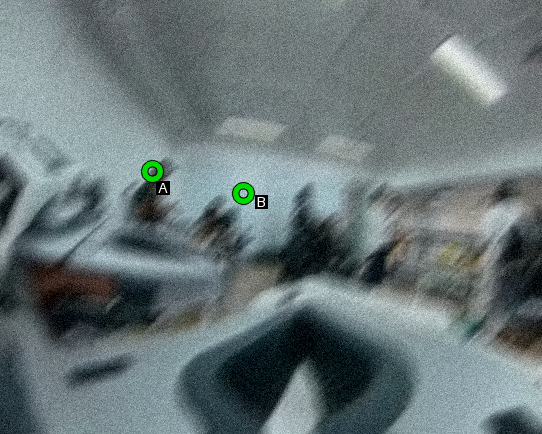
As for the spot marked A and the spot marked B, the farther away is the spot marked B.
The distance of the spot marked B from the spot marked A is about 2.30 metres.
